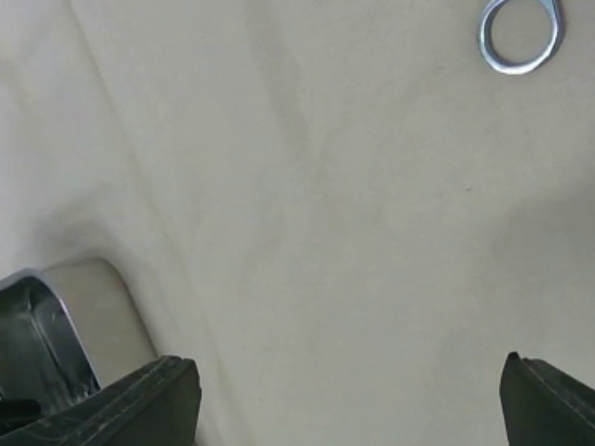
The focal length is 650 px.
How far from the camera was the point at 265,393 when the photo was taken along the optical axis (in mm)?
346

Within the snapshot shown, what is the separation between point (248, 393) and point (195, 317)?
52 mm

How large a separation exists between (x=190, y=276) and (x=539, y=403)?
26.3 cm

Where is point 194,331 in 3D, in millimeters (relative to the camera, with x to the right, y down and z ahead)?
(-58, 62, 371)

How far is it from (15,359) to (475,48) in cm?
42.7

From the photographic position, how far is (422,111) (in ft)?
0.780

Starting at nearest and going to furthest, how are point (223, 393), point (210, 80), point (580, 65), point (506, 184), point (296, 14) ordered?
point (580, 65)
point (506, 184)
point (296, 14)
point (210, 80)
point (223, 393)

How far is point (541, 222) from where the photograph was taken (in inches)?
8.59

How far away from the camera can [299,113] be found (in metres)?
0.276

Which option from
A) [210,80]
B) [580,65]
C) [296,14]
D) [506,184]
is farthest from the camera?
[210,80]

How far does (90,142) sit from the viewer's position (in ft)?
1.258

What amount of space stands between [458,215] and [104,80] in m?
0.211

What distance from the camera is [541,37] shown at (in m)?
0.203

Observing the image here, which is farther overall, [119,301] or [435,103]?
[119,301]

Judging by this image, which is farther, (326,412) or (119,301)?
(119,301)

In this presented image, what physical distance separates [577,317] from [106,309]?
0.914ft

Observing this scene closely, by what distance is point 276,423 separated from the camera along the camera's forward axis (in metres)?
0.346

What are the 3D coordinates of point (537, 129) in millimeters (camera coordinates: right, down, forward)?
(79, -31, 211)

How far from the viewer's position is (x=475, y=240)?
237 mm

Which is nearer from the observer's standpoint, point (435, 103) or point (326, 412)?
point (435, 103)

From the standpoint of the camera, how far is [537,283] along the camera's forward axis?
22.5cm

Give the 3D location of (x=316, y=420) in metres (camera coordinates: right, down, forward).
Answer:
(0.010, 0.100, 0.324)
